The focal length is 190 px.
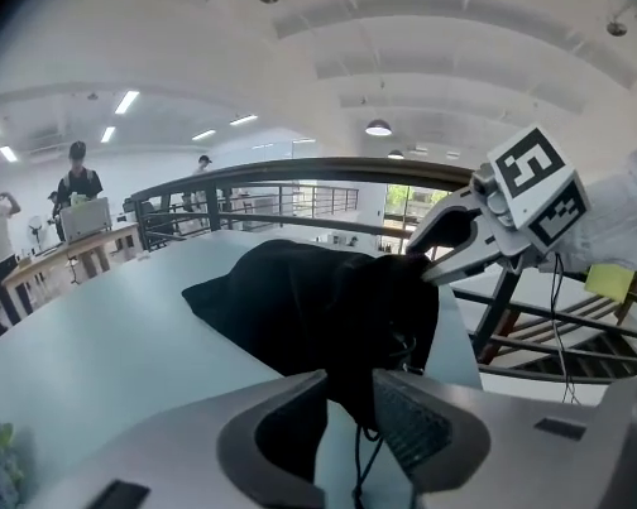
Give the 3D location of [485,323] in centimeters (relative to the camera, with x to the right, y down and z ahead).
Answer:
(63.5, 25.4, 52.8)

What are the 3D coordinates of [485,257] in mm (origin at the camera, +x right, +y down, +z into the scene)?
(154, -2, 137)

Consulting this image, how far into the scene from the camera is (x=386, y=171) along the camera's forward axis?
543 millimetres

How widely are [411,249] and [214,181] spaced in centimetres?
101.6

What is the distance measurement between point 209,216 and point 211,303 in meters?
0.92

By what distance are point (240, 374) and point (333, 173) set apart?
63.0cm

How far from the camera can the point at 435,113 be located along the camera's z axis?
11.711 ft

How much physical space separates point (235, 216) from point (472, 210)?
953mm

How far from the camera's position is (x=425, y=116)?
12.501ft

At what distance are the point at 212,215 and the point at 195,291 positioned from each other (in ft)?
2.81

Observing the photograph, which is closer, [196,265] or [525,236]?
[525,236]

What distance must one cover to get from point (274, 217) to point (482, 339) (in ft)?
3.26

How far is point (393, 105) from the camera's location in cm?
383.5

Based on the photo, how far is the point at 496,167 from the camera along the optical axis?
11.9 centimetres

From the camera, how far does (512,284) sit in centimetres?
44.9

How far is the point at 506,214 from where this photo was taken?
11.8 cm

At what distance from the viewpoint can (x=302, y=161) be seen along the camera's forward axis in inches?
26.24

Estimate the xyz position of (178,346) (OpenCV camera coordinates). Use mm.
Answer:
(-150, 90, 167)

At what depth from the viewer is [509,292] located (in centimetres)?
45.7
